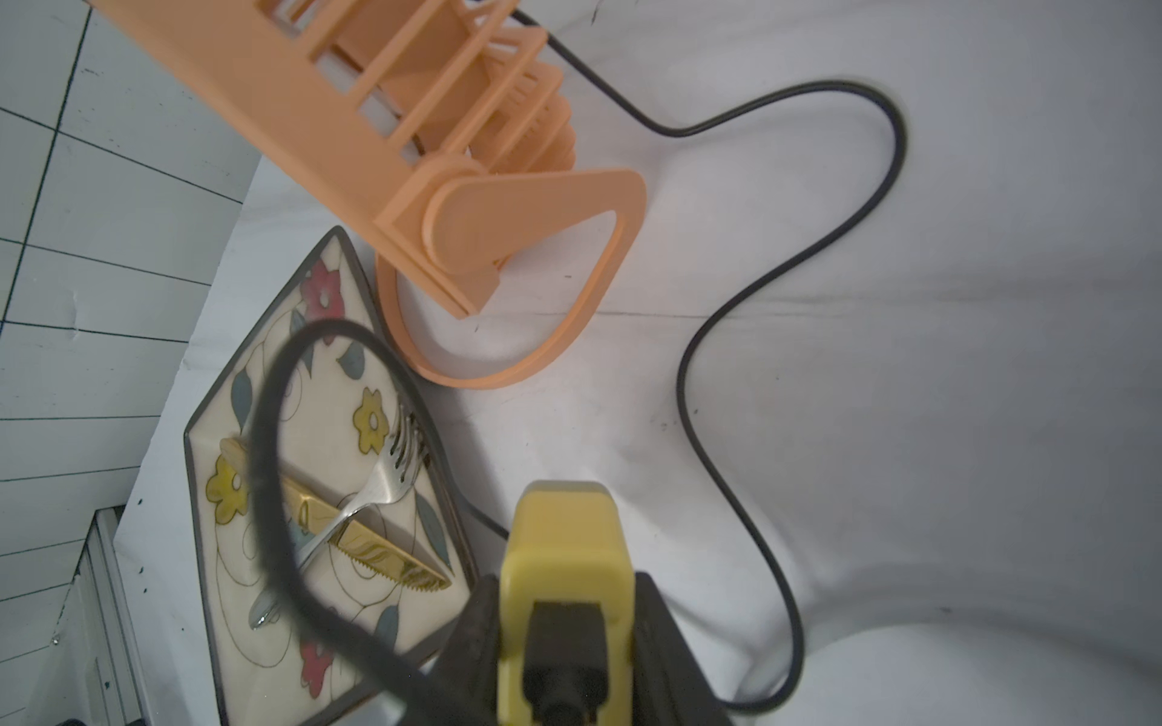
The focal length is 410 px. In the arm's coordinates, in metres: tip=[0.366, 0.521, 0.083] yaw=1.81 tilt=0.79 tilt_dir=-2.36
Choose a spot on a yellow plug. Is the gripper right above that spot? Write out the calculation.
Yellow plug: at (566, 554)
Where the gripper would land: (649, 544)
Gap right in the image ≈ 0.011 m, ignoring height (the point only appears left of the landing spot because of the viewpoint)
Gap up in the image ≈ 0.014 m, ignoring height (the point only appears below the landing spot because of the viewpoint)
Image right, in the arm's axes = (cos(yaw), sin(yaw)) = (cos(1.81), sin(1.81)) = (-0.237, 0.972)
Image up, in the arm's axes = (-sin(yaw), cos(yaw)) = (-0.972, -0.237)
Move = gap right · image right + gap up · image up = 0.011 · (-0.237, 0.972) + 0.014 · (-0.972, -0.237) = (-0.016, 0.007) m
Goal = tip + move = (0.366, 0.521) + (-0.016, 0.007) = (0.350, 0.528) m
Distance to move = √((-0.016)² + 0.007²) = 0.017 m
Lined up (within 0.02 m)? 0.017 < 0.02, so yes
